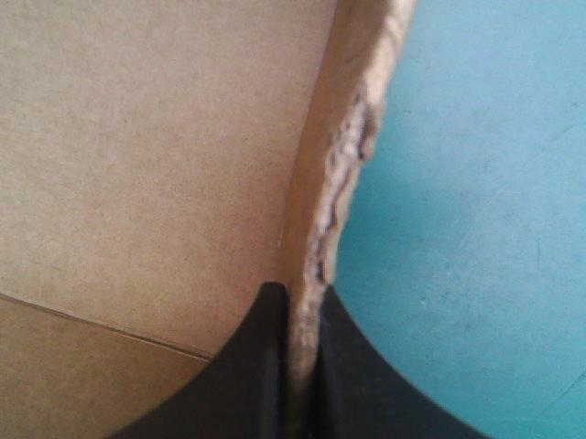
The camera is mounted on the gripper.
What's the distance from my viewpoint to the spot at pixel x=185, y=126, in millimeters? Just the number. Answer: 168
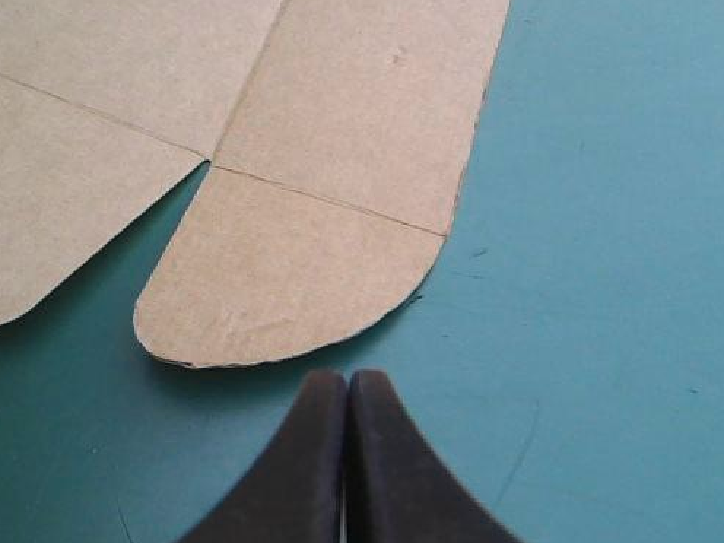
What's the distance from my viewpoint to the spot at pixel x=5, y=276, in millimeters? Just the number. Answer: 247
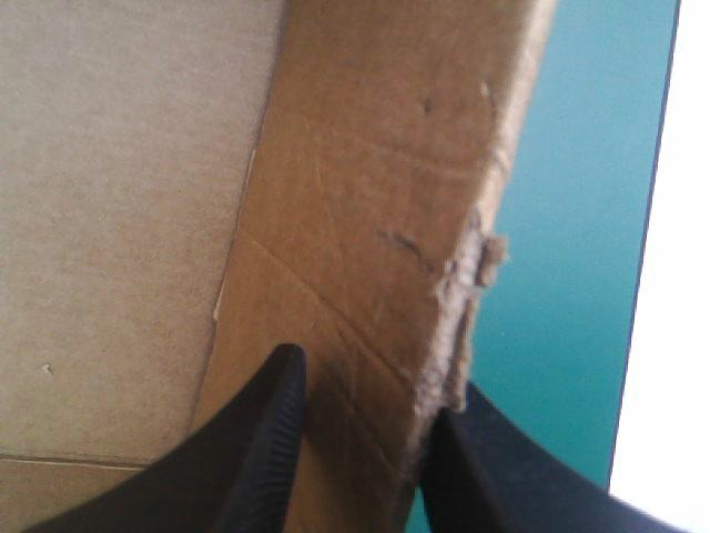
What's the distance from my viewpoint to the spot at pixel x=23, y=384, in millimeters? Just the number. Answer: 183
